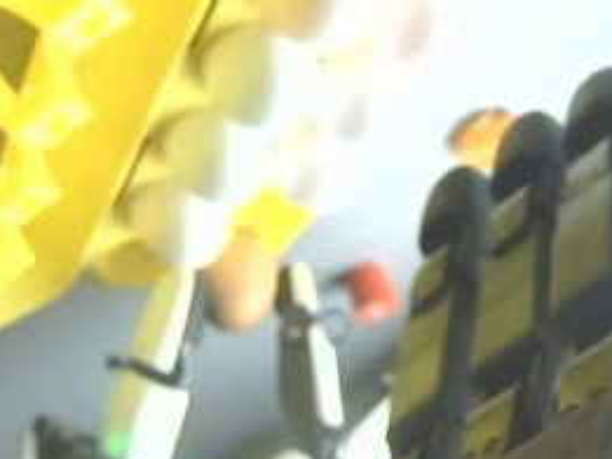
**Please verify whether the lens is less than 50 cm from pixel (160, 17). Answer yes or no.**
yes

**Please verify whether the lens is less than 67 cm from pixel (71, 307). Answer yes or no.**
yes

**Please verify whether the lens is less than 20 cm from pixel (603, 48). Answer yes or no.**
no

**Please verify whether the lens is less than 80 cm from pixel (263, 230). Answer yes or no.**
yes

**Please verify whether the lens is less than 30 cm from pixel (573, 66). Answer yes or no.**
no

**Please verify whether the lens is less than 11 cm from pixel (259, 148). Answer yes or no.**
no

